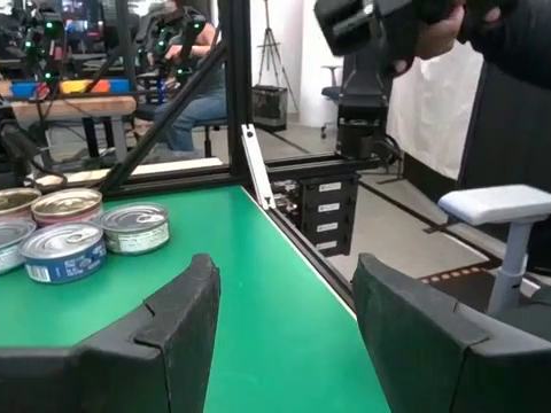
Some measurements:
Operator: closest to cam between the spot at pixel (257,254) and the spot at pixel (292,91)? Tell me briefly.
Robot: The spot at pixel (257,254), it seems.
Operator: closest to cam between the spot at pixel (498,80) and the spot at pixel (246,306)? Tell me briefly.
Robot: The spot at pixel (246,306), it seems.
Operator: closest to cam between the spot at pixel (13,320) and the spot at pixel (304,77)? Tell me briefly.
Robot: The spot at pixel (13,320), it seems.
